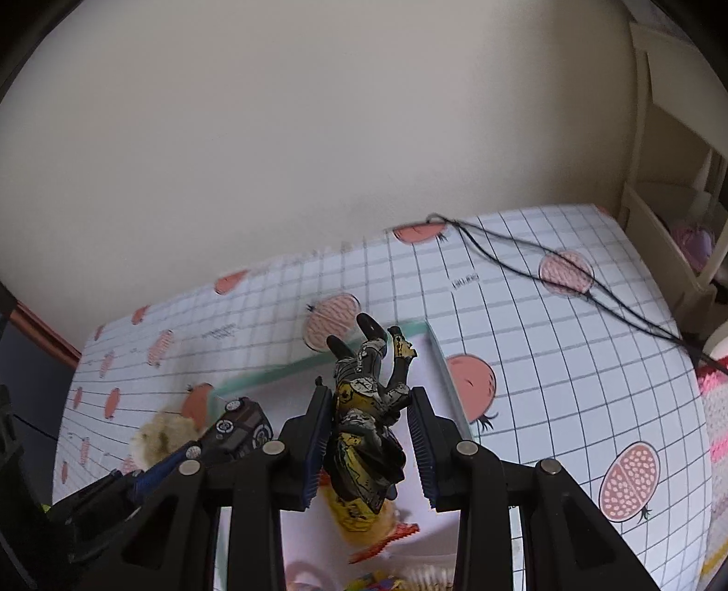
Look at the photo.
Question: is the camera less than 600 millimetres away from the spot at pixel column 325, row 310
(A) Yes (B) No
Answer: (A) Yes

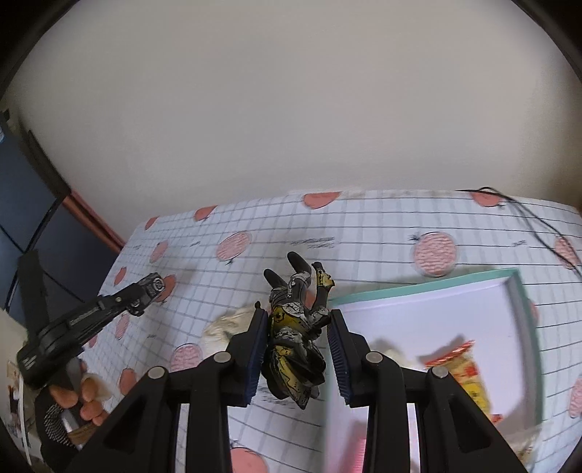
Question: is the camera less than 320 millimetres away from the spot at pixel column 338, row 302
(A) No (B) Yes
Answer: (B) Yes

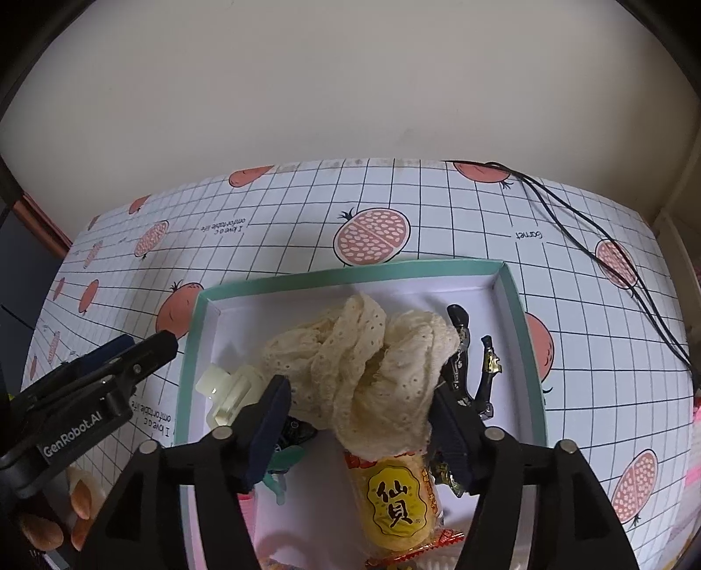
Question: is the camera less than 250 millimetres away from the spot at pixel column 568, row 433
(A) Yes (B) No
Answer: (A) Yes

